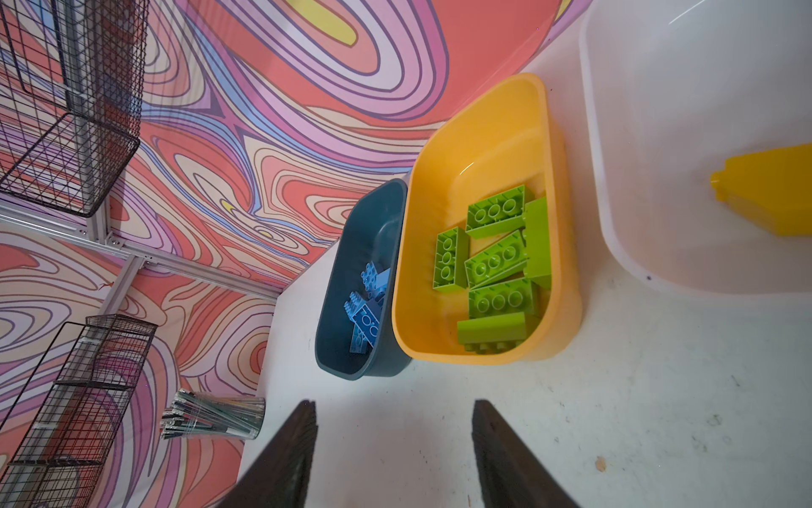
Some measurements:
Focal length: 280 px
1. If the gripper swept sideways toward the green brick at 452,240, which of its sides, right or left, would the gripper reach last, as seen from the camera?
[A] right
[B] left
[A] right
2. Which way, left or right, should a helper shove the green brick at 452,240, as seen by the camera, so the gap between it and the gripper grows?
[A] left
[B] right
[B] right
